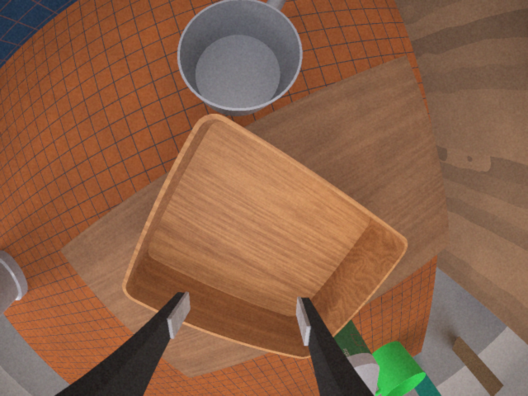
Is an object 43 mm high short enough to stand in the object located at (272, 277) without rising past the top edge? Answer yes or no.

Yes

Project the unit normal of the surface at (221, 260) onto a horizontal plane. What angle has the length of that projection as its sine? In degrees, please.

0 deg

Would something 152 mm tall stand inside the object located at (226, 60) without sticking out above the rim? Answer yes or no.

No

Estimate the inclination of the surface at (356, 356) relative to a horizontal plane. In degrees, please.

90 deg

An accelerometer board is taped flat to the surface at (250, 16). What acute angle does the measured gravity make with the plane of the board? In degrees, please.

0 deg

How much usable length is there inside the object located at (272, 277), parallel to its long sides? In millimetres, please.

214 mm

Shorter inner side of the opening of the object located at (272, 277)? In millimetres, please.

172 mm

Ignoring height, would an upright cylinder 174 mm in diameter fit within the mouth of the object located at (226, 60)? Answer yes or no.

No

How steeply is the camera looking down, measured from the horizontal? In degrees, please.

72 deg

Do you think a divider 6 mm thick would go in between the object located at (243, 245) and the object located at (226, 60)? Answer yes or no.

No

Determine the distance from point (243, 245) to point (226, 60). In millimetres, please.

193 mm

